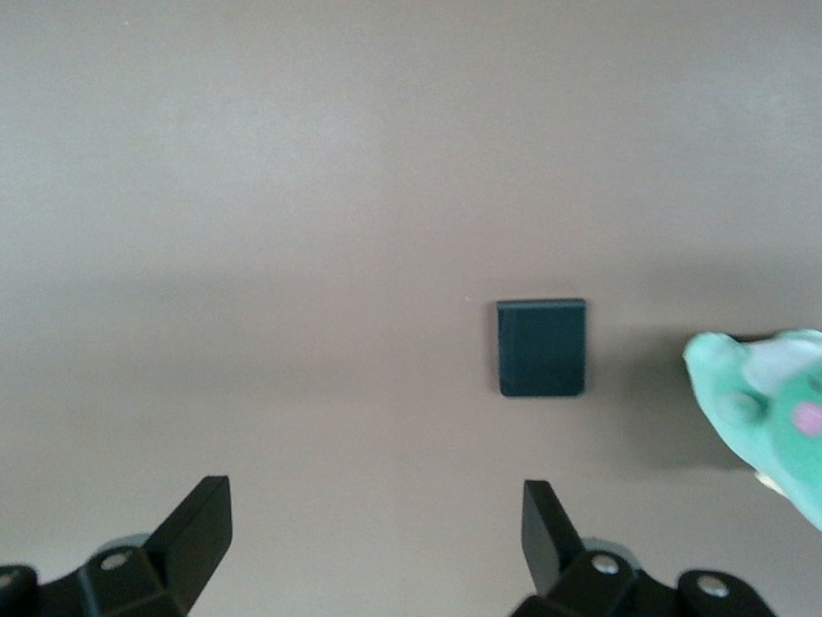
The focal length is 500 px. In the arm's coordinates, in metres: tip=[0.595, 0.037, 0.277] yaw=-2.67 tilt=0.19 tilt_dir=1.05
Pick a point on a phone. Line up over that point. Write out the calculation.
Phone: pixel (541, 347)
Where the gripper would land: (449, 309)
Error right in the image ≈ 0.078 m
Error up in the image ≈ -0.029 m
Image right, in the arm's axes = (cos(yaw), sin(yaw)) = (cos(-2.67), sin(-2.67)) = (-0.891, -0.454)
Image up, in the arm's axes = (-sin(yaw), cos(yaw)) = (0.454, -0.891)
Move = error right · image right + error up · image up = 0.078 · (-0.891, -0.454) + (-0.029) · (0.454, -0.891) = (-0.083, -0.010) m
New position = tip + move = (0.595, 0.037) + (-0.083, -0.010) = (0.512, 0.027) m
Distance to move = √((-0.083)² + (-0.010)²) = 0.084 m
Already lined up (within 0.02 m)? 0.084 ≥ 0.02, so no
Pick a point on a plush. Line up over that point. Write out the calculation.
Plush: pixel (771, 411)
Where the gripper would land: (449, 309)
Error right in the image ≈ 0.205 m
Error up in the image ≈ -0.034 m
Image right, in the arm's axes = (cos(yaw), sin(yaw)) = (cos(-2.67), sin(-2.67)) = (-0.891, -0.454)
Image up, in the arm's axes = (-sin(yaw), cos(yaw)) = (0.454, -0.891)
Move = error right · image right + error up · image up = 0.205 · (-0.891, -0.454) + (-0.034) · (0.454, -0.891) = (-0.198, -0.063) m
New position = tip + move = (0.595, 0.037) + (-0.198, -0.063) = (0.397, -0.026) m
Distance to move = √((-0.198)² + (-0.063)²) = 0.208 m
Already lined up (within 0.02 m)? 0.208 ≥ 0.02, so no
